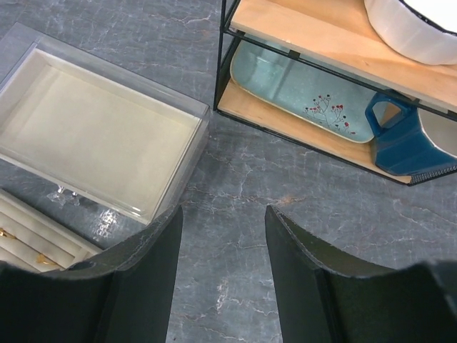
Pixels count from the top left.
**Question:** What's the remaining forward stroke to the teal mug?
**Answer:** approximately 12.7 centimetres

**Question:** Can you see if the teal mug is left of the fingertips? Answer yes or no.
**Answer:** no

